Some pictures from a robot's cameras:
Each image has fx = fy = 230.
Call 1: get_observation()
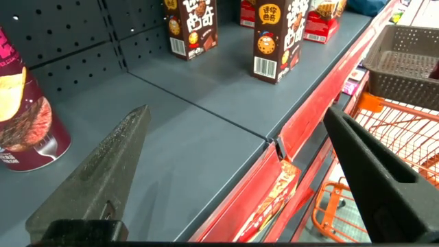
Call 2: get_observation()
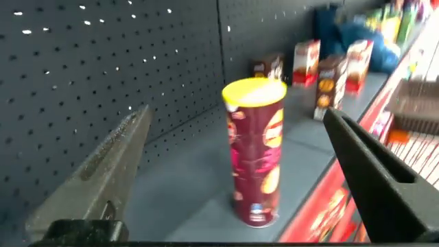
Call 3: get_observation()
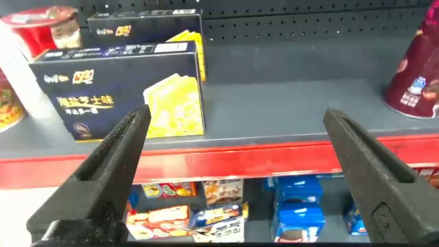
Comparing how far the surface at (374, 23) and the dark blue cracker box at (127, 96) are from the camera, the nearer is the dark blue cracker box at (127, 96).
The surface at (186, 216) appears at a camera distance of 21.3 in.
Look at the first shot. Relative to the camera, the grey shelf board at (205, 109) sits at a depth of 12.3 in.
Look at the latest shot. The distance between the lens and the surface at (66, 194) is 2.8 in.
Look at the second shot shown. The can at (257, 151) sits 11.1 in from the camera.
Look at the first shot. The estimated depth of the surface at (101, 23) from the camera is 13.1 in.
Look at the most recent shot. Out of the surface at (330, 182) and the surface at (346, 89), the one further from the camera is the surface at (330, 182).
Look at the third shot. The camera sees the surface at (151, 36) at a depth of 13.0 in.
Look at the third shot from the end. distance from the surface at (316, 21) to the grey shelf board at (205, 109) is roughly 12.4 in
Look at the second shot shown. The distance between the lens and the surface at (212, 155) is 19.7 in.
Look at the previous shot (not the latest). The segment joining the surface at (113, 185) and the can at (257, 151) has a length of 8.5 in.
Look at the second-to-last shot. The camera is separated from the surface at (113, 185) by 3.3 in.
